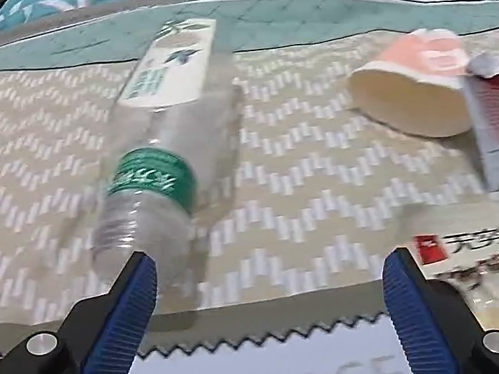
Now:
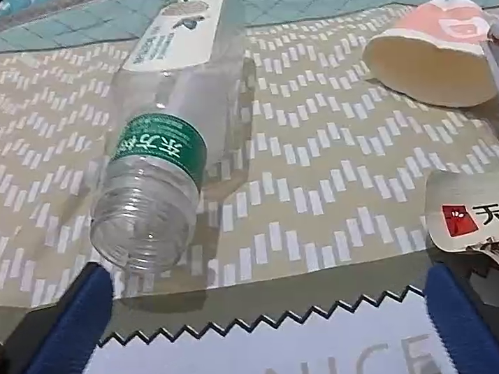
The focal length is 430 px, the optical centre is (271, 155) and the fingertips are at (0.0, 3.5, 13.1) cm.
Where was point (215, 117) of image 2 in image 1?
[205, 147]
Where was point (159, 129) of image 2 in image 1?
[154, 164]
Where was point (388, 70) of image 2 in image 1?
[370, 100]
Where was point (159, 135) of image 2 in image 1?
[154, 170]
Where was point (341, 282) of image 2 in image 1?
[319, 305]
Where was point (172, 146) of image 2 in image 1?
[165, 180]
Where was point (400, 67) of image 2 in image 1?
[381, 98]
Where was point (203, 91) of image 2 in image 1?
[194, 125]
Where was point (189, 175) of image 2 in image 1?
[181, 206]
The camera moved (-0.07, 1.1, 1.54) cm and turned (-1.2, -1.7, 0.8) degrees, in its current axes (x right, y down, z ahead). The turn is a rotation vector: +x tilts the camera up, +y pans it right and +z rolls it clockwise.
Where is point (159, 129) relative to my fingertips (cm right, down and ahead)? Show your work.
In image 1: (154, 164)
Lens distortion: small
Without the rotation = (154, 164) rotated by (1.2, 1.7, -0.8) degrees = (168, 156)
Disparity in y = 156 - 129 = 27 px
Pixels from centre = 156 - 155 = 1 px
Depth = (focal length * move down - pixels from centre * move ahead) / disparity = (430 * 1.1 - 1 * 1.54) / 27 = (473 - 1.54) / 27 = 471.46 / 27 = 17.5 cm
Right of the camera = (x - centre x) * depth / focal length = (159 - 271) * 17.5 / 430 = -4.6 cm
Down from the camera = (y - centre y) * depth / focal length = (129 - 155) * 17.5 / 430 = -1.1 cm
Offset = (right, down, depth) - fingertips = (-4.6, -1.1, 17.5) - (0.0, 3.5, 13.1) = (-4.6, -4.6, 4.4) cm
Between the fingers? no
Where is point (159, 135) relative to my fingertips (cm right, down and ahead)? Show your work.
In image 1: (154, 170)
Lens distortion: small
Without the rotation = (154, 170) rotated by (1.2, 1.7, -0.8) degrees = (168, 162)
Disparity in y = 162 - 135 = 27 px
Pixels from centre = 162 - 155 = 7 px
Depth = (focal length * move down - pixels from centre * move ahead) / disparity = (430 * 1.1 - 7 * 1.54) / 27 = (473 - 10.78) / 27 = 462.22 / 27 = 17.1 cm
Right of the camera = (x - centre x) * depth / focal length = (159 - 271) * 17.1 / 430 = -4.5 cm
Down from the camera = (y - centre y) * depth / focal length = (135 - 155) * 17.1 / 430 = -0.8 cm
Offset = (right, down, depth) - fingertips = (-4.5, -0.8, 17.1) - (0.0, 3.5, 13.1) = (-4.5, -4.3, 4.0) cm
Between the fingers? no
